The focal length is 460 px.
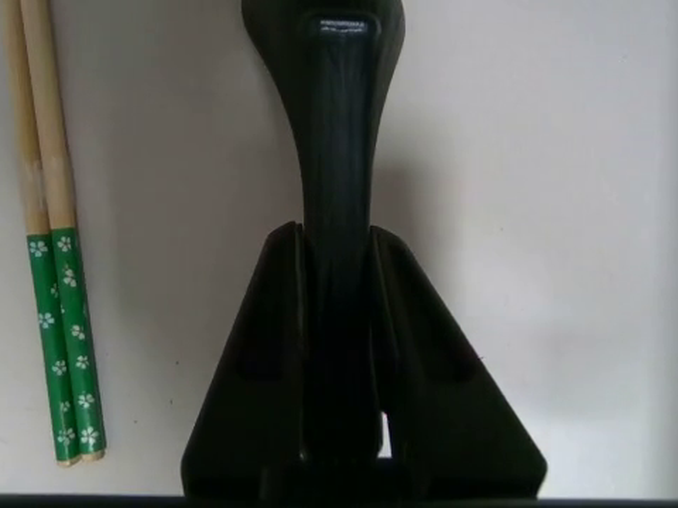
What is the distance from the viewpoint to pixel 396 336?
3.59 inches

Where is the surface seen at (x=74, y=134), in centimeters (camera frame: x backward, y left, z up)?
(-14.5, 8.8, 4.0)

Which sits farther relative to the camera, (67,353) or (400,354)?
(67,353)

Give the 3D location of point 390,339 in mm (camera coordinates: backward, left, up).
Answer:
(-91, -10, -17)

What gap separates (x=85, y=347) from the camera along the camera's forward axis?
144 mm

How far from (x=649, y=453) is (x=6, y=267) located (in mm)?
239

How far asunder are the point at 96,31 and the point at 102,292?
8.6 centimetres

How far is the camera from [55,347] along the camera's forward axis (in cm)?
14.1

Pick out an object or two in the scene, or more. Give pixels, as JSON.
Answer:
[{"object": "black utensil", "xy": [331, 85]}]

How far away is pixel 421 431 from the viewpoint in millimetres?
72

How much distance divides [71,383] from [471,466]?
0.434 feet

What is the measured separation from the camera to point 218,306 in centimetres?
15.5

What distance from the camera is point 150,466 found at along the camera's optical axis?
6.27 inches

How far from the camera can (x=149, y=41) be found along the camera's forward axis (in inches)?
5.52

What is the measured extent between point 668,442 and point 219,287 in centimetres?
17.3

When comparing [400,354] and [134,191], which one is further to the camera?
[134,191]

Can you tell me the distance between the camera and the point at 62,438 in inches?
5.56
